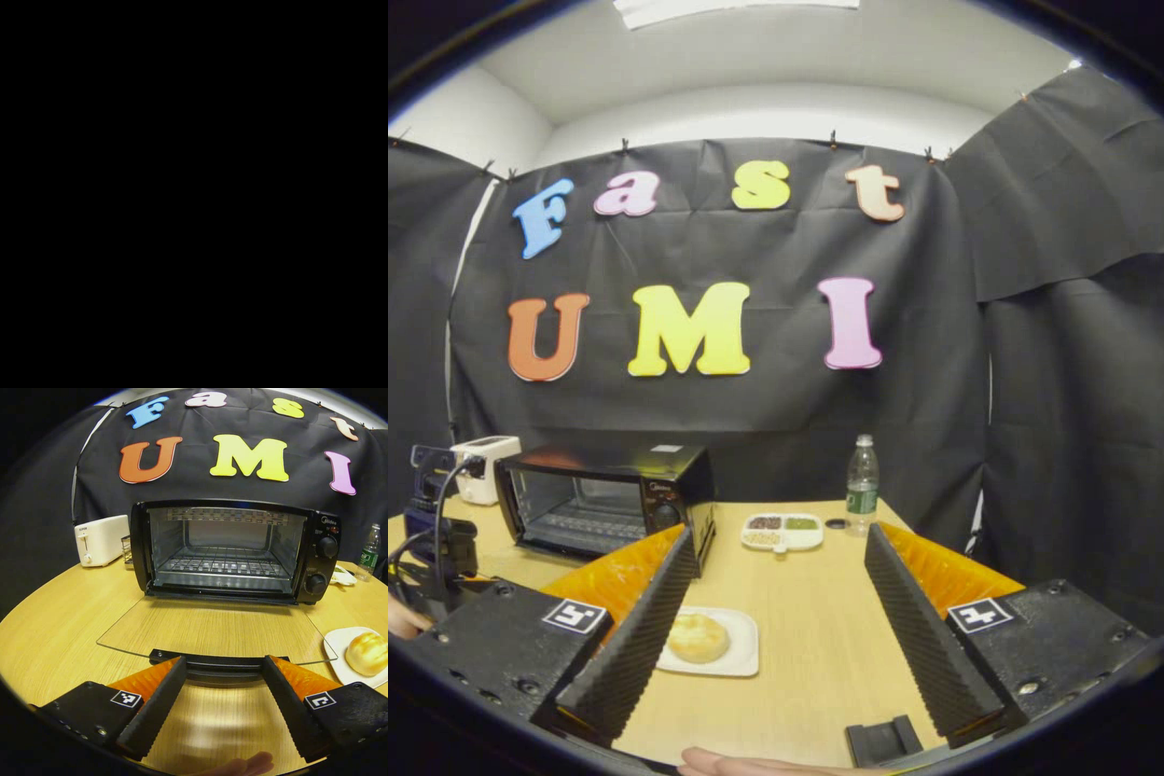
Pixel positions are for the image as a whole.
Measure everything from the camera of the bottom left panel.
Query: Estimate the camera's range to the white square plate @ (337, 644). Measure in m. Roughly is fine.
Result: 0.17
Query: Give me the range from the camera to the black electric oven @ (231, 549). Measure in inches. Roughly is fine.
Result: 18
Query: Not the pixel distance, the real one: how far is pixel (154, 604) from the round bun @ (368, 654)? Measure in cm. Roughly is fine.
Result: 36
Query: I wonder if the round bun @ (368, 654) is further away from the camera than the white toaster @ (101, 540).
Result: No
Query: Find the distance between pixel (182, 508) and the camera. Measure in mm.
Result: 246
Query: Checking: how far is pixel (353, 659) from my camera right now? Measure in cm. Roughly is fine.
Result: 13
